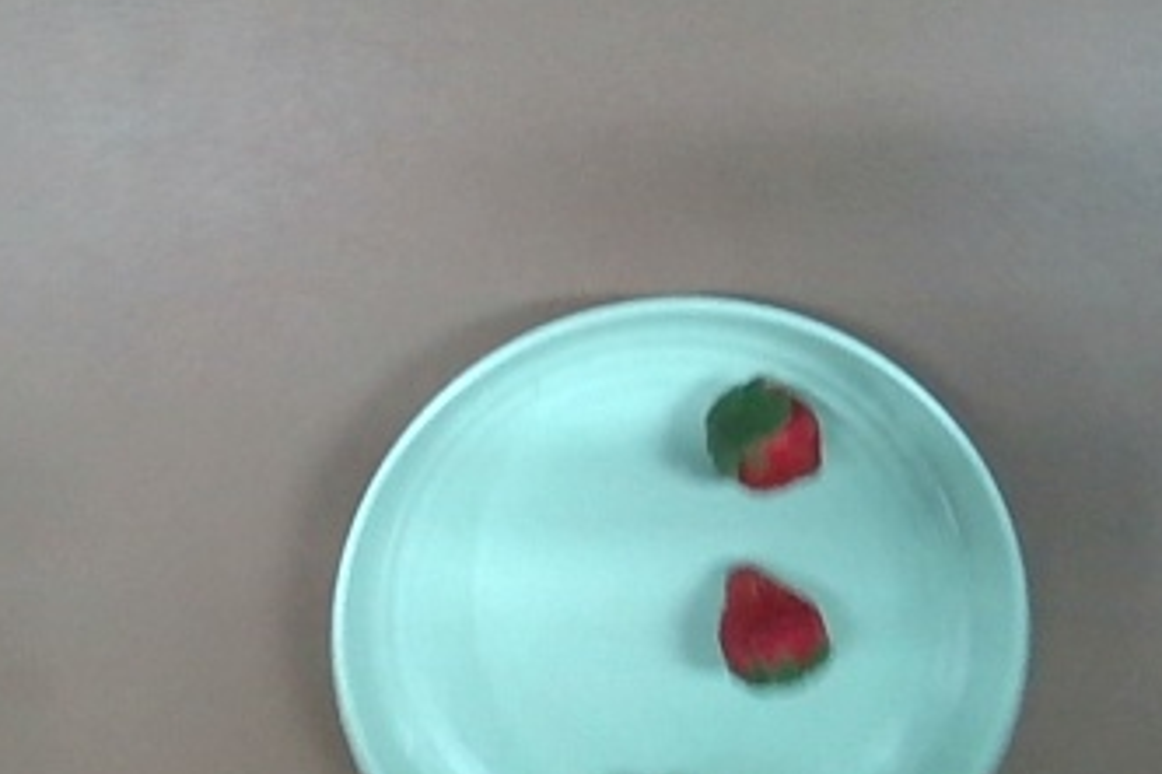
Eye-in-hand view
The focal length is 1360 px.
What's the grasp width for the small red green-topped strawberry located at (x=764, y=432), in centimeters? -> Close to 3 cm.
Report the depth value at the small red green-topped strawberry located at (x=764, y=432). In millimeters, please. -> 370 mm.
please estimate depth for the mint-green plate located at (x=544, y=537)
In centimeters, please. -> Roughly 41 cm.
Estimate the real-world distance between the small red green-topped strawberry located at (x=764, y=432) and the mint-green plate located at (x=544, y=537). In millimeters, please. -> About 77 mm.
